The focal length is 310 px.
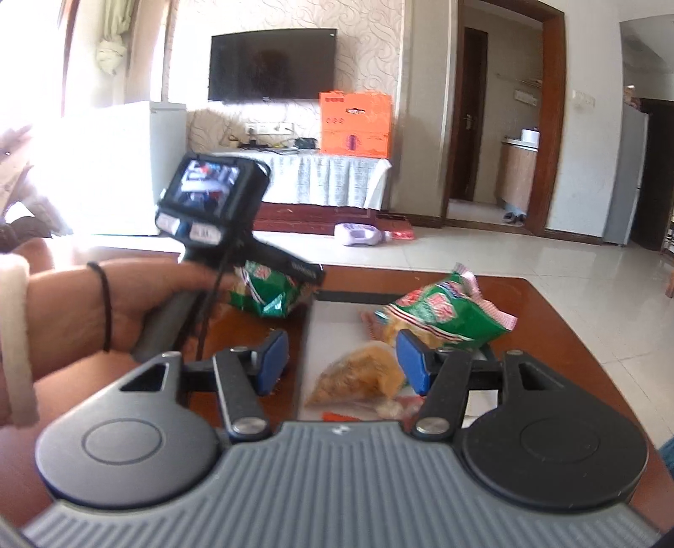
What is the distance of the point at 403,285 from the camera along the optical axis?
463 millimetres

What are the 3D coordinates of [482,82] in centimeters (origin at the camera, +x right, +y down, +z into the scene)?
(160.1, -203.0, 291.8)

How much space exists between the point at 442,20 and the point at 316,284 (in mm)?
2366

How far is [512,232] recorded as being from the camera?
2401mm

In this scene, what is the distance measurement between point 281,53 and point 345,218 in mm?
1269

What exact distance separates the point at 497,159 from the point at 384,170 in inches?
91.70

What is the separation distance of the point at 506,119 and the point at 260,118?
2.826 metres

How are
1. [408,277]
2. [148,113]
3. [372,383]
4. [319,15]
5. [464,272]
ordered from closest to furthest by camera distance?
[372,383] < [464,272] < [408,277] < [148,113] < [319,15]

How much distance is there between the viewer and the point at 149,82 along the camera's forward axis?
188.3cm

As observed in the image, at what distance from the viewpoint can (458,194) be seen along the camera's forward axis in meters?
3.450

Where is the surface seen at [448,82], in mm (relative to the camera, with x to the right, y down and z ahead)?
(761, -1268, 1895)

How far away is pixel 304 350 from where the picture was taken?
307 millimetres

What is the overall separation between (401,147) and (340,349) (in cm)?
205.3

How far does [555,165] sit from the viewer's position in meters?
2.126

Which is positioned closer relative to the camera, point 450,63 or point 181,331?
point 181,331

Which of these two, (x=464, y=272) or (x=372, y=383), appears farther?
(x=464, y=272)

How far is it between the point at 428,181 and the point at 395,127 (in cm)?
46.9

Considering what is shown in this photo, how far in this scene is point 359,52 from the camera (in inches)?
73.62

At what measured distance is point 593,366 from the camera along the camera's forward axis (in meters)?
0.278

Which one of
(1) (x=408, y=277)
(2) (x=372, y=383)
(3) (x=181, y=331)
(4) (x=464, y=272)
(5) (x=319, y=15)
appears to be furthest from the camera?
(5) (x=319, y=15)

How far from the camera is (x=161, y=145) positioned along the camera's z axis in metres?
1.677

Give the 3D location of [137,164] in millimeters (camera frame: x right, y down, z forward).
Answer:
(-1279, -591, 1577)

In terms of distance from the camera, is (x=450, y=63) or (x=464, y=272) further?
(x=450, y=63)
